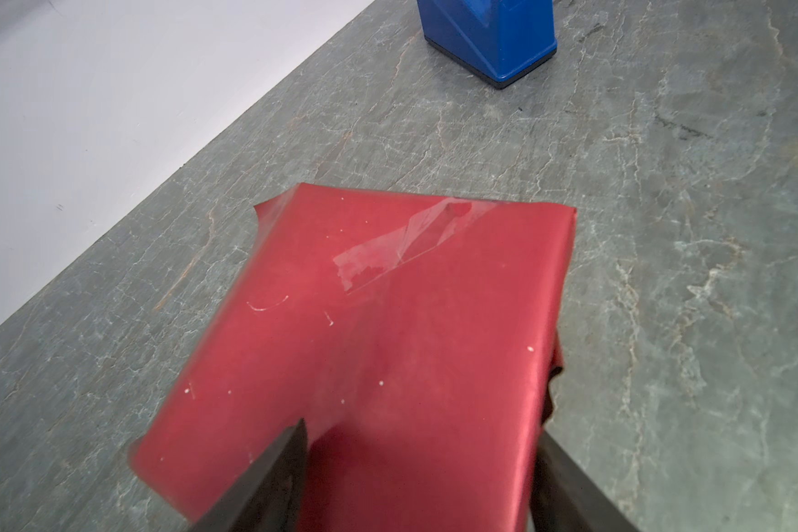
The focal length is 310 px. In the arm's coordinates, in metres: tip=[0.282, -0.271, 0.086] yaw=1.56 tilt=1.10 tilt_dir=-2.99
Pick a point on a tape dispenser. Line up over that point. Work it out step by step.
Tape dispenser: at (490, 38)
Spot straight below the gripper: (404, 447)
Gap right in the picture ≈ 0.070 m
Gap up in the picture ≈ 0.280 m
Picture right, in the arm's axes = (cos(yaw), sin(yaw)) = (cos(1.56), sin(1.56)) = (0.011, 1.000)
Picture up, in the arm's axes = (-sin(yaw), cos(yaw)) = (-1.000, 0.011)
Move = gap right × picture right + gap up × picture up = 0.070 × (0.011, 1.000) + 0.280 × (-1.000, 0.011) = (-0.279, 0.073) m
New position = tip + move = (0.282, -0.271) + (-0.279, 0.073) = (0.003, -0.198) m
Distance to move = √((-0.279)² + 0.073²) = 0.288 m
Lined up before the move (within 0.02 m)? 0.288 ≥ 0.02, so no
